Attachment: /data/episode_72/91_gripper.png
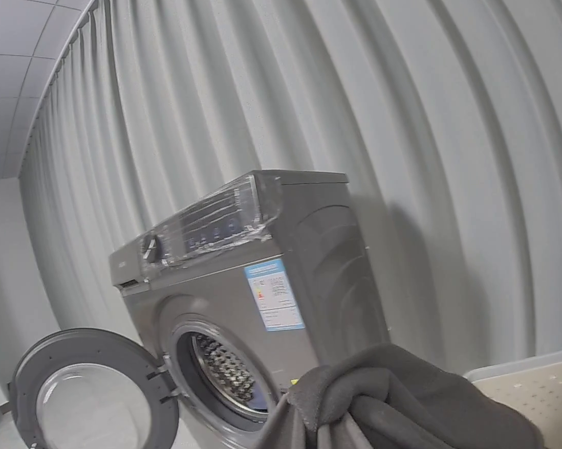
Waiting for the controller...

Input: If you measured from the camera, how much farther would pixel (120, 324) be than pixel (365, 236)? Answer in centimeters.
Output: ~98 centimetres.
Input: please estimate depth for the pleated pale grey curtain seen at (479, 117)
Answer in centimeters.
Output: ~60 centimetres.
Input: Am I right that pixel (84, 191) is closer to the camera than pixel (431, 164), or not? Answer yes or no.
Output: No.
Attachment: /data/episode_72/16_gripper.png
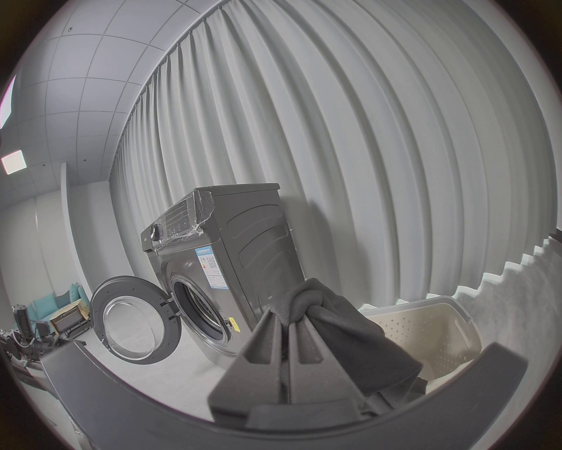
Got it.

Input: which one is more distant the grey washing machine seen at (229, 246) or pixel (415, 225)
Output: Pixel (415, 225).
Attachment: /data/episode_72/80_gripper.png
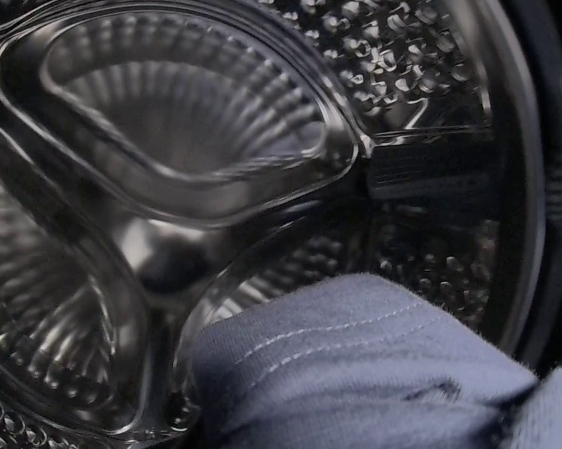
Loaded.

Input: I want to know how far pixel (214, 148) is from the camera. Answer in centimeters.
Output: ~24 centimetres.
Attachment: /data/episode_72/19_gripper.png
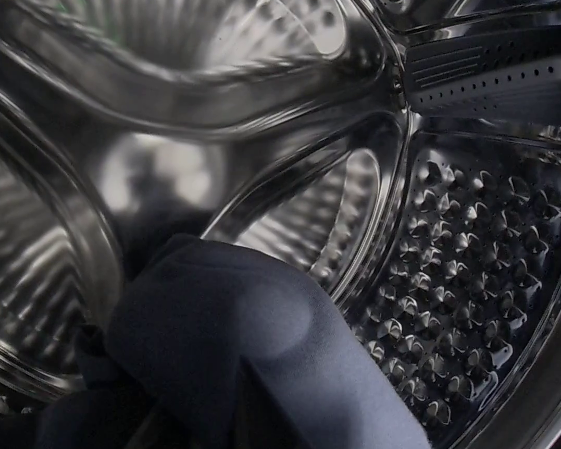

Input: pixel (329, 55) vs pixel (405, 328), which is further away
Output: Pixel (405, 328).
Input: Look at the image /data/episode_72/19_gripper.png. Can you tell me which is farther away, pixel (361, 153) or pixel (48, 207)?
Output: Pixel (361, 153).
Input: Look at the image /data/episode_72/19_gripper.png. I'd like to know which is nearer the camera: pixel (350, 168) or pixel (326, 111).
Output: Pixel (326, 111).
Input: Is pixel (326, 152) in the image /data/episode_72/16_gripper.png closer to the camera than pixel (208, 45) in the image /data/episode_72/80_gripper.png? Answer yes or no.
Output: No.
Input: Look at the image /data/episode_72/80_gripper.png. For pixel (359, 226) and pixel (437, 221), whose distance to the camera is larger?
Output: Pixel (359, 226).
